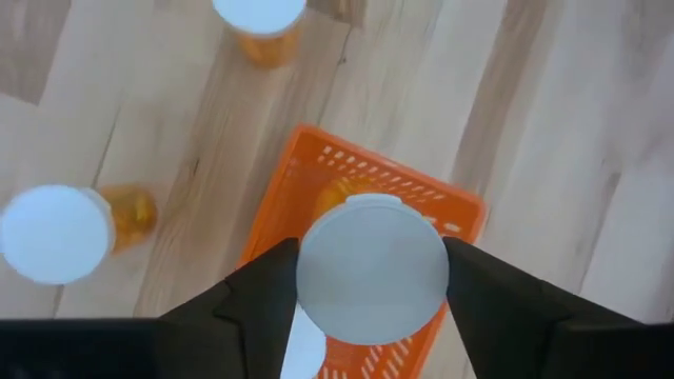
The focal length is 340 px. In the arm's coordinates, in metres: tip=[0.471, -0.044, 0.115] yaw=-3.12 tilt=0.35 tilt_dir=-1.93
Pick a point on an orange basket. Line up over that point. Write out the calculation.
Orange basket: at (321, 159)
Spot straight below the gripper: (369, 249)
Gap right in the picture ≈ -0.006 m
Gap up in the picture ≈ 0.034 m
Picture right, in the arm's axes = (cos(yaw), sin(yaw)) = (cos(-3.12), sin(-3.12)) = (-1.000, -0.022)
Picture up, in the arm's axes = (-sin(yaw), cos(yaw)) = (0.022, -1.000)
Move = gap right * picture right + gap up * picture up = -0.006 * (-1.000, -0.022) + 0.034 * (0.022, -1.000) = (0.007, -0.034) m
New position = tip + move = (0.471, -0.044) + (0.007, -0.034) = (0.478, -0.078) m
Length of the move = sqrt(0.007^2 + (-0.034)^2) = 0.035 m
Lined up already (within 0.02 m)? 0.035 >= 0.02, so no
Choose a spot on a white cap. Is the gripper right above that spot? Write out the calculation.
White cap: at (57, 226)
Spot straight below the gripper: (369, 249)
Gap right in the picture ≈ -0.128 m
Gap up in the picture ≈ 0.001 m
Picture right, in the arm's axes = (cos(yaw), sin(yaw)) = (cos(-3.12), sin(-3.12)) = (-1.000, -0.022)
Picture up, in the arm's axes = (-sin(yaw), cos(yaw)) = (0.022, -1.000)
Move = gap right * picture right + gap up * picture up = -0.128 * (-1.000, -0.022) + 0.001 * (0.022, -1.000) = (0.128, 0.002) m
New position = tip + move = (0.471, -0.044) + (0.128, 0.002) = (0.599, -0.042) m
Length of the move = sqrt(0.128^2 + 0.002^2) = 0.128 m
Lined up (within 0.02 m)? 0.128 >= 0.02, so no
